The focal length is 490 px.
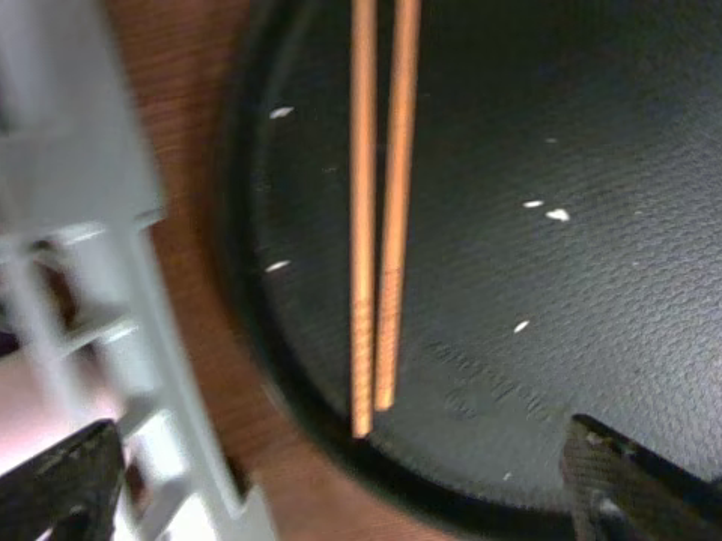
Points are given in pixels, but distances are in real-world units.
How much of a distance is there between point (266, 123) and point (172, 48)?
58 millimetres

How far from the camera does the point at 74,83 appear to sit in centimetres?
19.3

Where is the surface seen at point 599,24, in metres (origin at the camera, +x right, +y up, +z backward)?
(0.107, 0.110, -0.221)

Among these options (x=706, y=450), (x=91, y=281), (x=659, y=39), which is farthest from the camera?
(x=706, y=450)

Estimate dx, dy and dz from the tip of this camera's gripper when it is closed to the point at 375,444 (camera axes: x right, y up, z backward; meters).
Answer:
(0.011, -0.058, -0.164)

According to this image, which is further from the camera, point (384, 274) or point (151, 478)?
point (384, 274)

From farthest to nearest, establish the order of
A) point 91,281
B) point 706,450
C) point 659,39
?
1. point 706,450
2. point 659,39
3. point 91,281

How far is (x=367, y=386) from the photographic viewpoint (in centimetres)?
24.9

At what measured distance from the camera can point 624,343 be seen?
24.7 cm

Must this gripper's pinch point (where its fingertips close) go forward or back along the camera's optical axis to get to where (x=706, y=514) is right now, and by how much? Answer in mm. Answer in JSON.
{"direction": "back", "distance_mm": 34}

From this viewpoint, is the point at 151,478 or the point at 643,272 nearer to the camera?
the point at 151,478

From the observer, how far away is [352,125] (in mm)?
230

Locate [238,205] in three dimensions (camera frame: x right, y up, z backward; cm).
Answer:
(-5.9, 3.1, -23.3)

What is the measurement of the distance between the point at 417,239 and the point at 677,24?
0.490 ft

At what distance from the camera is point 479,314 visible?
246 mm

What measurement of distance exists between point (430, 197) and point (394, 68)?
6.2cm

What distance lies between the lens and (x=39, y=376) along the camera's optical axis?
18.7 cm

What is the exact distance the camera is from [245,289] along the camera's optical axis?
238 millimetres

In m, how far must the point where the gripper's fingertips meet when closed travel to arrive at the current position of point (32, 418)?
0.136

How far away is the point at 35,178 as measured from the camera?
15.9cm

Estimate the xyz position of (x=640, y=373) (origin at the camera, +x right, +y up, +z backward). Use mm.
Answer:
(141, -52, -250)

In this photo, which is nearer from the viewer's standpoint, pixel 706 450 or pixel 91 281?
pixel 91 281

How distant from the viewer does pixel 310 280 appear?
0.245 m

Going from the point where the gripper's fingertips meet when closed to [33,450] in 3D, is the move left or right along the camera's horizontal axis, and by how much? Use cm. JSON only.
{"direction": "left", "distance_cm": 10.9}

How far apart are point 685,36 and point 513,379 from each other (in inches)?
6.96

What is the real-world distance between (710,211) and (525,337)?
0.105 m

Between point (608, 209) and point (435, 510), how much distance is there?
6.87 inches
